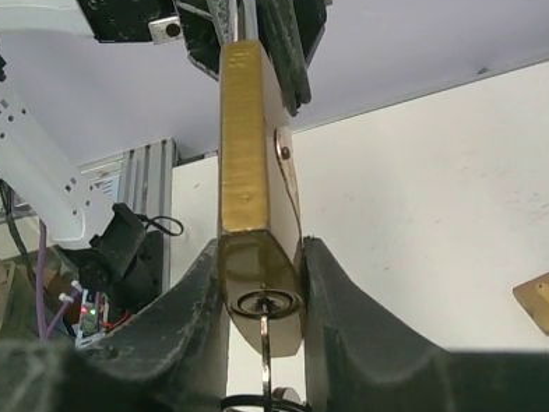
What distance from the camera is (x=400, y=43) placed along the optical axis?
85.6 centimetres

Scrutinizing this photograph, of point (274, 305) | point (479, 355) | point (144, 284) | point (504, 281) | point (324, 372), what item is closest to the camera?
point (479, 355)

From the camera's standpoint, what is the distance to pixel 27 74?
81.3cm

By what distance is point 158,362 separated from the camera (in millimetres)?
67

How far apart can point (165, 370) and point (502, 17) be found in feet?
3.018

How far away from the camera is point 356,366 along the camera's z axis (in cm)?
6.6

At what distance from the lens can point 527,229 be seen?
630mm

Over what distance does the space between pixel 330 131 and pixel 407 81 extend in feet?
0.600

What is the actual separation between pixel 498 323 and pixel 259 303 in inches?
20.26

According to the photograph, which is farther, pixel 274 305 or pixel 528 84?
pixel 528 84

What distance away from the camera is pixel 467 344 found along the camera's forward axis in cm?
55.9

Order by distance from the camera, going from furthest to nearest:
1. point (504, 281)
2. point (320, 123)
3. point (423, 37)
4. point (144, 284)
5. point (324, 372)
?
point (320, 123) > point (423, 37) > point (144, 284) > point (504, 281) > point (324, 372)

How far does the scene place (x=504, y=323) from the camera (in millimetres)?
563

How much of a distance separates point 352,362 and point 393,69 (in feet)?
2.879

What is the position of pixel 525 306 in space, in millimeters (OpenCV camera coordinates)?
(258, 103, 560)

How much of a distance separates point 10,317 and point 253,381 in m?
0.636

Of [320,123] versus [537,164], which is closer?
[537,164]

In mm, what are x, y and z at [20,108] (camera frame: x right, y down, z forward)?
(-243, -93, 512)

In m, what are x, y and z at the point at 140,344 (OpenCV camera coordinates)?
(-0.019, 0.020, 0.078)

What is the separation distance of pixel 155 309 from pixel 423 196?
0.645m

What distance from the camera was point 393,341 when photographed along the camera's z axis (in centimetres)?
7.9

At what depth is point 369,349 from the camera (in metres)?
0.075
